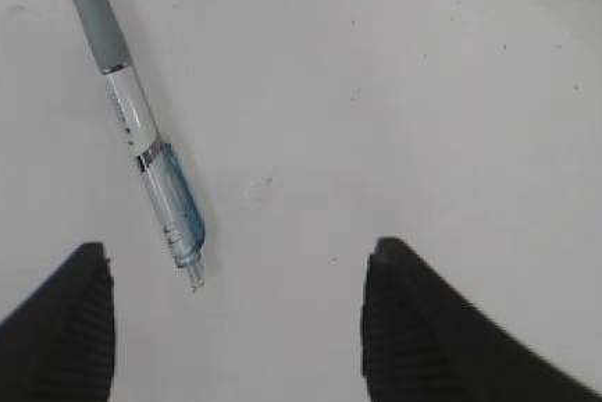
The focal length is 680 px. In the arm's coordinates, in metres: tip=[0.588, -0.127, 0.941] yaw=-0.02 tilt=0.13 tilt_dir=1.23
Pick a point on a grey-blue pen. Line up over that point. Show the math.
Grey-blue pen: at (170, 192)
Going straight down, the gripper lands at: (212, 67)
Error right in the image ≈ -0.017 m
Error up in the image ≈ -0.046 m
Image right, in the arm's axes = (cos(yaw), sin(yaw)) = (cos(-0.02), sin(-0.02)) = (1.000, -0.020)
Image up, in the arm's axes = (-sin(yaw), cos(yaw)) = (0.020, 1.000)
Move = error right · image right + error up · image up = -0.017 · (1.000, -0.020) + (-0.046) · (0.020, 1.000) = (-0.018, -0.046) m
New position = tip + move = (0.588, -0.127) + (-0.018, -0.046) = (0.570, -0.173) m
Distance to move = √((-0.018)² + (-0.046)²) = 0.049 m
Lined up before the move (within 0.02 m)? 0.049 ≥ 0.02, so no
